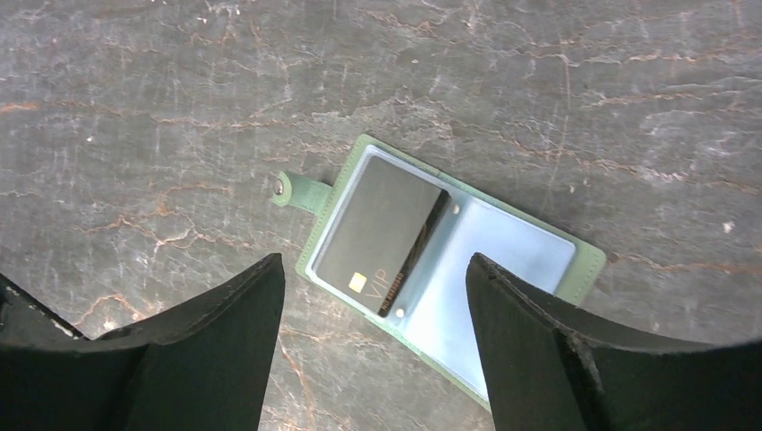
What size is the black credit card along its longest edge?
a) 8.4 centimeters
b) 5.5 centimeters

a)

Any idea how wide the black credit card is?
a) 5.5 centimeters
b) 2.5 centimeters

a)

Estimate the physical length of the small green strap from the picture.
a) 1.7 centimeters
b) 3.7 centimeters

b)

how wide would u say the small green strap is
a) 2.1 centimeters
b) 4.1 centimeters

a)

